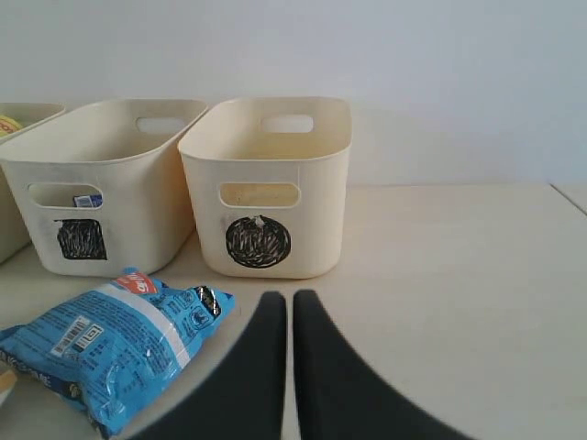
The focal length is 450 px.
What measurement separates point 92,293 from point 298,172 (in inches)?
8.09

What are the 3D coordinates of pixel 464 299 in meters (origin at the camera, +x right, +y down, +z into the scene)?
(0.171, 0.098, 0.451)

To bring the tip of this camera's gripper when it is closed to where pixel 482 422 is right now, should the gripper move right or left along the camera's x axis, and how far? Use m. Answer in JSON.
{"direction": "right", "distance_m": 0.138}

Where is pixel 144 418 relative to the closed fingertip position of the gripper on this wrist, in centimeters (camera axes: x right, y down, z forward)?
(-11.0, 13.1, 22.1)

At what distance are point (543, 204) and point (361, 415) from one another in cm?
65.4

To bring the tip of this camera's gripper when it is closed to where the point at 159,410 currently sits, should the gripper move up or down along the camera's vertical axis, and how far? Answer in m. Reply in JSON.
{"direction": "down", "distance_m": 0.128}

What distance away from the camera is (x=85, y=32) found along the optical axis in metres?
0.61

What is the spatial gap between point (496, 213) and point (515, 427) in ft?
1.12

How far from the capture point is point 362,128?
2.143ft

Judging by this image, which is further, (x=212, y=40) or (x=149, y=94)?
(x=149, y=94)

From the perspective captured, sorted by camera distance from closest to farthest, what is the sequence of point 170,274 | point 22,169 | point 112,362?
point 112,362
point 22,169
point 170,274

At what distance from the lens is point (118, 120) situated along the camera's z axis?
65.1cm

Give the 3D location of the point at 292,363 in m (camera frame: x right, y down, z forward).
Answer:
(0.000, 0.036, 0.100)

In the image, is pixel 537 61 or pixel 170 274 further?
pixel 537 61

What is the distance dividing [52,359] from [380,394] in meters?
0.34

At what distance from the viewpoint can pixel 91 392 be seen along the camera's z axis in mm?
312

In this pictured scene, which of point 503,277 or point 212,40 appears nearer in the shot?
point 503,277

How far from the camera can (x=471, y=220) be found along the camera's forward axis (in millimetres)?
594

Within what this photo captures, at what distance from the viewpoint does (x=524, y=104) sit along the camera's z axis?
62.5 centimetres

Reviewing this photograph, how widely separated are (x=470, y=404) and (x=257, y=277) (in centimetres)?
23.7

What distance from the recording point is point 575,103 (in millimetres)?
621

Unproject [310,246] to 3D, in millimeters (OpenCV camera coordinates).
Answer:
(19, 47, 463)

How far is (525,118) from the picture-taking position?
0.64m

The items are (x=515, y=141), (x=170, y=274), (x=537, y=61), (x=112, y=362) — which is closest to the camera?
(x=112, y=362)

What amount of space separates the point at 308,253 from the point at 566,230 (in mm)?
334

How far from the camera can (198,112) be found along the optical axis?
633 millimetres

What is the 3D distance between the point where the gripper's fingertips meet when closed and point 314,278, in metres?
0.38
